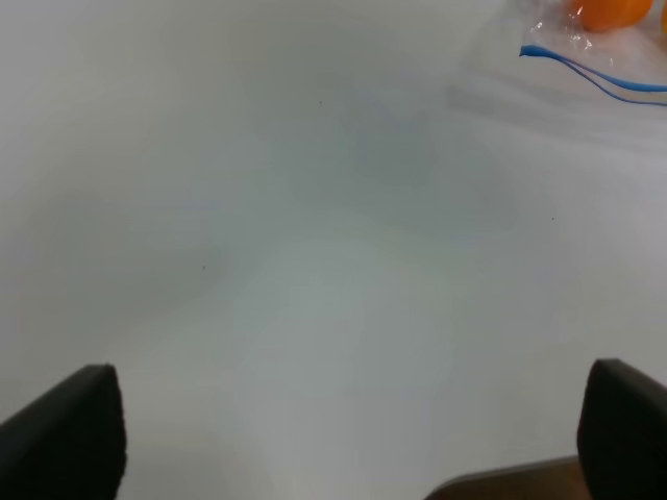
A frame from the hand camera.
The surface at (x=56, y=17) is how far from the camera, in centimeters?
The distance between the lens and the surface at (x=56, y=17) is 59.3cm.
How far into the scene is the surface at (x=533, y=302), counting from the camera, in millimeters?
The distance from the camera to the surface at (x=533, y=302) is 465mm.
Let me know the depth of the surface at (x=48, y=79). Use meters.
The surface at (x=48, y=79) appears at a camera distance of 0.555m.
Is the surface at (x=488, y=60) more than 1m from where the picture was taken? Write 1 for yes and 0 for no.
0
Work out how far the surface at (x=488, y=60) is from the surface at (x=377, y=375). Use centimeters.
The surface at (x=377, y=375) lies at a distance from the surface at (x=488, y=60) of about 32.1cm.
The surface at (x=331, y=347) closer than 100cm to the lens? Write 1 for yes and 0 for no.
1
